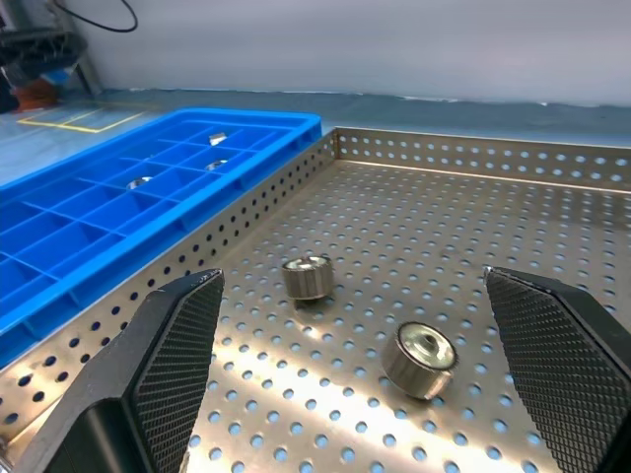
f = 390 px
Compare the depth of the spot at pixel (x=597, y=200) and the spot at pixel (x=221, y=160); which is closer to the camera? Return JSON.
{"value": "spot at pixel (x=597, y=200)"}
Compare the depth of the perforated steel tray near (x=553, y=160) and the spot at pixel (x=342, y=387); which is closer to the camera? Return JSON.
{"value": "spot at pixel (x=342, y=387)"}
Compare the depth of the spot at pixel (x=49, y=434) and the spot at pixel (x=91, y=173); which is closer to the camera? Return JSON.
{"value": "spot at pixel (x=49, y=434)"}
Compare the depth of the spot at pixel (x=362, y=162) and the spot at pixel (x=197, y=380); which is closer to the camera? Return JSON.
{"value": "spot at pixel (x=197, y=380)"}
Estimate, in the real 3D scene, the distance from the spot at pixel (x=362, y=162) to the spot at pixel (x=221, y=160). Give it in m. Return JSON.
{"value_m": 0.177}
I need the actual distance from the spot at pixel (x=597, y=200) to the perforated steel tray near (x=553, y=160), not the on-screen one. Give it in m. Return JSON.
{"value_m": 0.054}
